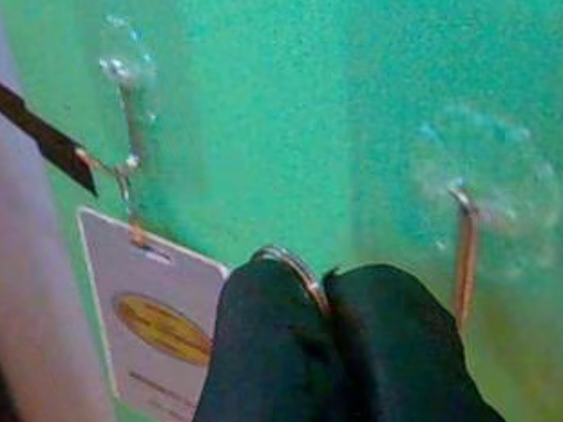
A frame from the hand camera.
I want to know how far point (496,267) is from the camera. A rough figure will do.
11 centimeters
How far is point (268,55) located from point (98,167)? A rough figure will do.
10 centimeters
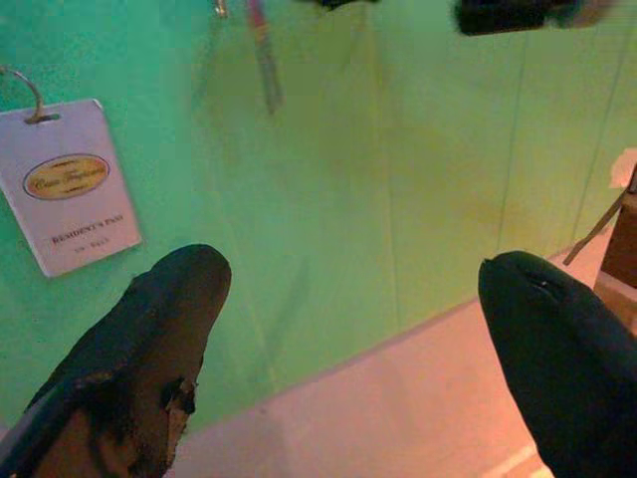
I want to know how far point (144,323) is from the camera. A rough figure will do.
6 centimeters
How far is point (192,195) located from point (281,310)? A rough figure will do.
12 centimeters
